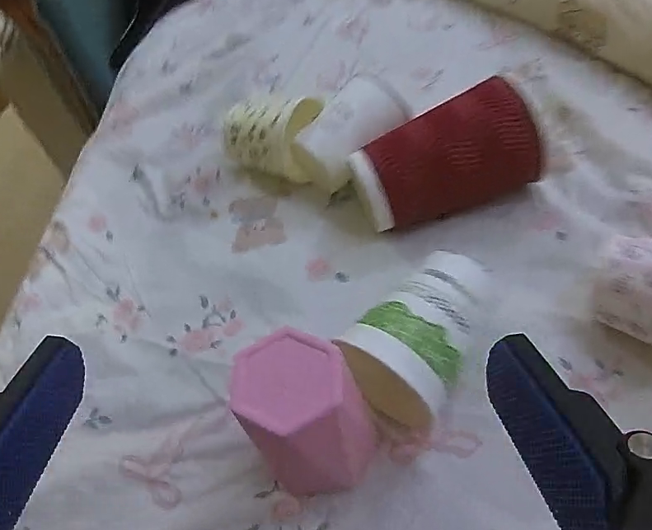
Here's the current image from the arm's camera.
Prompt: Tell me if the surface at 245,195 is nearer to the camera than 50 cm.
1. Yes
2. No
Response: 1

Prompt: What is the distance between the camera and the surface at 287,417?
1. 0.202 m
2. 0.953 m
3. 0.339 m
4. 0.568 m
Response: 1

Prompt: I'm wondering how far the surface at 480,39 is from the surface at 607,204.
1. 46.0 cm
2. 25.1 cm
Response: 2

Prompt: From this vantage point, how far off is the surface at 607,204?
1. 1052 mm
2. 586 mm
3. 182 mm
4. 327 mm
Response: 4

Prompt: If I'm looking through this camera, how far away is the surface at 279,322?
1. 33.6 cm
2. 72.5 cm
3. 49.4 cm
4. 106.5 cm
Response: 1

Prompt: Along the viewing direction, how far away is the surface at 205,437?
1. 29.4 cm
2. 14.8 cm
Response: 1

